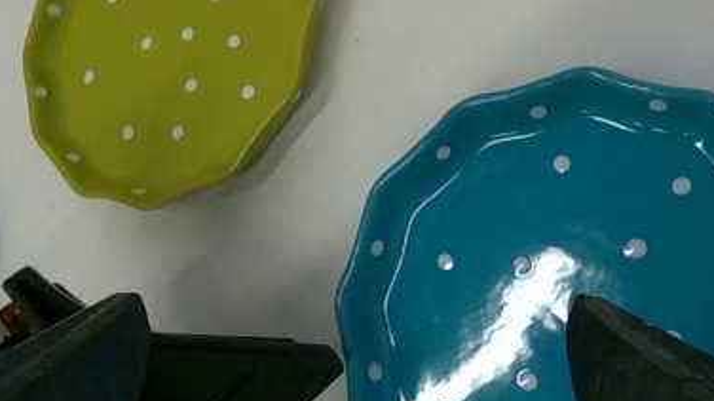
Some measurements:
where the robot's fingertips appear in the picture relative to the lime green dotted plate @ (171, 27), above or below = below
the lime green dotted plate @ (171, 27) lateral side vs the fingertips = left
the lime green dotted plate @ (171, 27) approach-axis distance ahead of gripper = 10.2 in
